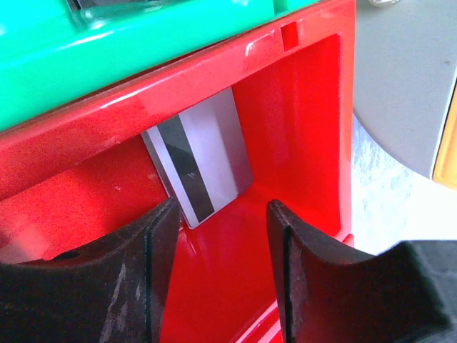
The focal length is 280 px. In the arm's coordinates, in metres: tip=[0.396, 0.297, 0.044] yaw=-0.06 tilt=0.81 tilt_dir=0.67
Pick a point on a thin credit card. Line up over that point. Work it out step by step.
Thin credit card: at (196, 148)
Going straight down, the gripper lands at: (202, 185)
Gap right in the picture ≈ -0.003 m
Gap up in the picture ≈ 0.024 m
Picture right, in the arm's axes = (cos(yaw), sin(yaw)) = (cos(-0.06), sin(-0.06)) = (0.998, -0.060)
Picture up, in the arm's axes = (-sin(yaw), cos(yaw)) = (0.060, 0.998)
Move = gap right × picture right + gap up × picture up = -0.003 × (0.998, -0.060) + 0.024 × (0.060, 0.998) = (-0.002, 0.024) m
New position = tip + move = (0.396, 0.297) + (-0.002, 0.024) = (0.394, 0.321) m
Length of the move = √((-0.002)² + 0.024²) = 0.024 m
Lined up to begin with (within 0.02 m)? 0.024 ≥ 0.02, so no
